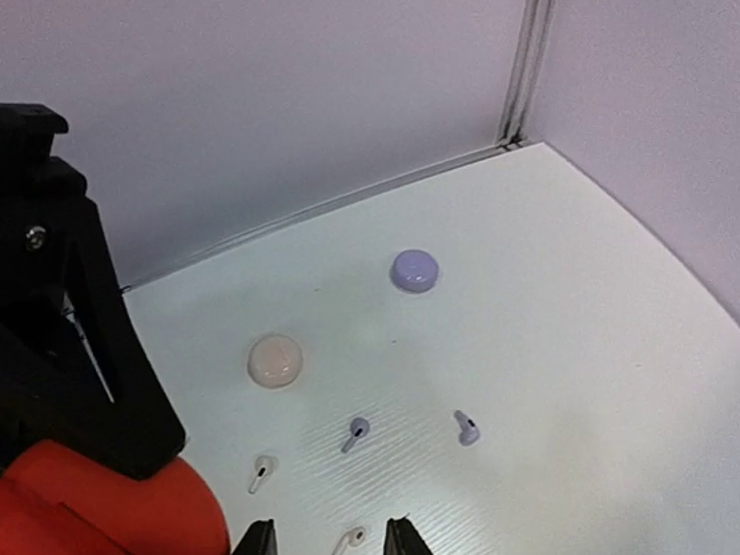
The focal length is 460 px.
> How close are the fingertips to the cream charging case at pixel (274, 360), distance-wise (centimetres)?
Approximately 31.9 cm.
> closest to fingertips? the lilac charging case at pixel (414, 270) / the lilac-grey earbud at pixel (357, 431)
closer: the lilac-grey earbud
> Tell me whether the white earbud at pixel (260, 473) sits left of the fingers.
yes
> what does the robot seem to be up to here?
probably sorting earbuds and their cases
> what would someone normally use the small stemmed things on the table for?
listening to audio
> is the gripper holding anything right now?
no, the gripper tips at the bottom look open with nothing held between them.
